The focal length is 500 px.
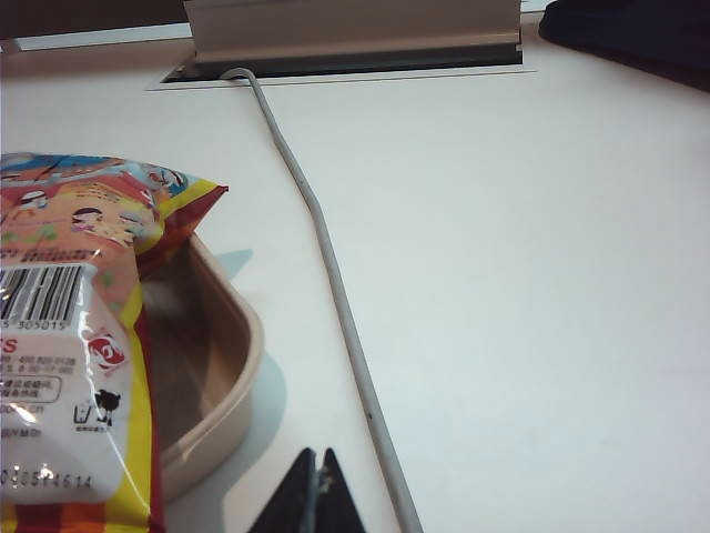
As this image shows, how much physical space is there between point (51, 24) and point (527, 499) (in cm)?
77.6

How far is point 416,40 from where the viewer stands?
54.1cm

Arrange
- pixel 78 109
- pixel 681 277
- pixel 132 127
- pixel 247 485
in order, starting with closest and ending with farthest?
pixel 247 485, pixel 681 277, pixel 132 127, pixel 78 109

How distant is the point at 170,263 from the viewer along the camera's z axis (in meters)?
0.255

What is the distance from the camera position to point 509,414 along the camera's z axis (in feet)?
0.684

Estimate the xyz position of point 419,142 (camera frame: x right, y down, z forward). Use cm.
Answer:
(4.4, -9.2, 38.1)

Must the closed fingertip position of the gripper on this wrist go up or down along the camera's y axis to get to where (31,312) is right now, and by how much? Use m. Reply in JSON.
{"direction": "up", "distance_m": 0.024}

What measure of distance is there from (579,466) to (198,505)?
14.7 centimetres

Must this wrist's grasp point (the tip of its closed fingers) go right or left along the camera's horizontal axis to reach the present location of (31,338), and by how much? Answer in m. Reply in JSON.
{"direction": "left", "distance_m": 0.081}

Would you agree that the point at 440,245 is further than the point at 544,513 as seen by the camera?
Yes

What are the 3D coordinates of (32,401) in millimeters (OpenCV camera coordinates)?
(-84, 35, 130)

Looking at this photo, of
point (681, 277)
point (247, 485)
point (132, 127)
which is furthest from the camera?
point (132, 127)

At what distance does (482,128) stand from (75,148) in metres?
0.355

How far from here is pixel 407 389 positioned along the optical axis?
22.4 cm

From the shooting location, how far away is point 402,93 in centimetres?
44.8

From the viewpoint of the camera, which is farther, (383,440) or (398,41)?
(398,41)

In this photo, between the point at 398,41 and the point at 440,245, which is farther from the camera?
the point at 398,41

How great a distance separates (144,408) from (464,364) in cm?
13.8

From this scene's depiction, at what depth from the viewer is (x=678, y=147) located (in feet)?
1.091

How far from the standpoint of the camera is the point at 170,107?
49.7 centimetres

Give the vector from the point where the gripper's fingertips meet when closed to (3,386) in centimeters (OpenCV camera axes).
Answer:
(-8.3, -0.6, 3.4)

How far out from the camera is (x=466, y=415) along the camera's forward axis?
0.692ft

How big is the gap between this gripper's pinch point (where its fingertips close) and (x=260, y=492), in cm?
12.1

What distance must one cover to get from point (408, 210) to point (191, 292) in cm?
14.3

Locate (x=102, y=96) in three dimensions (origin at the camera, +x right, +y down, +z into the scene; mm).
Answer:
(-276, -180, 542)

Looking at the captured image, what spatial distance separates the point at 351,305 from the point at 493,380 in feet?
0.270

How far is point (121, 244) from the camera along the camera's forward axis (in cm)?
16.9
